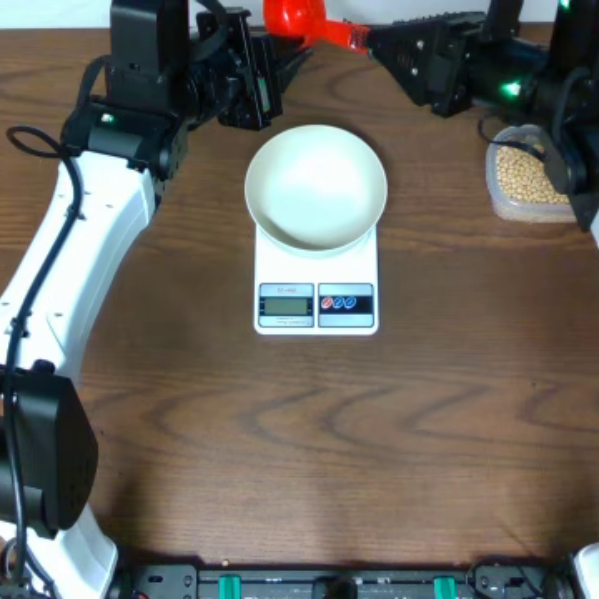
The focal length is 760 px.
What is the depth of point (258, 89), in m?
0.668
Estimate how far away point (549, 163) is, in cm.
54.2
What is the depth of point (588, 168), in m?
0.511
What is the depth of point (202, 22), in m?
0.679
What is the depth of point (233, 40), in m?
0.657
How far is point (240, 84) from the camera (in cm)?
65.9
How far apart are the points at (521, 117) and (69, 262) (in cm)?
36.1
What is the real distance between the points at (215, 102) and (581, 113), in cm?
29.2
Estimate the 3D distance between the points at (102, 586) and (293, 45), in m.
0.514
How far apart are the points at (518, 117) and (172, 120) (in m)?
0.270
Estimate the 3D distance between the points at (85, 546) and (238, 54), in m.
0.434
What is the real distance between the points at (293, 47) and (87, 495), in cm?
42.9
